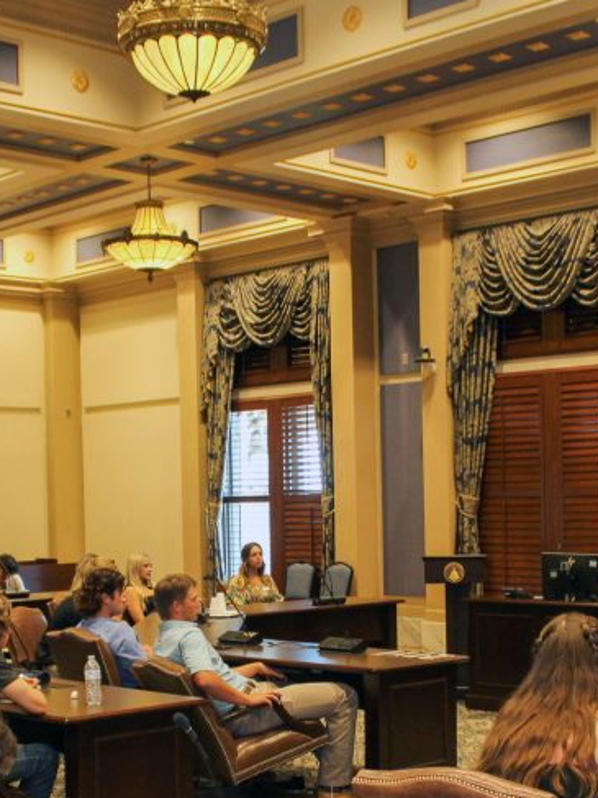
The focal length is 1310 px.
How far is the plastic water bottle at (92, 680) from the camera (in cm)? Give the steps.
Endpoints: (91, 654), (94, 706)
Physical size ≈ 23.0 cm
Size in the image = √((94 - 91)² + (706 - 654)²) = 52 px
Depth = focal length × physical size / size in the image = 1310 × 23.0 / 52 = 579.4 cm
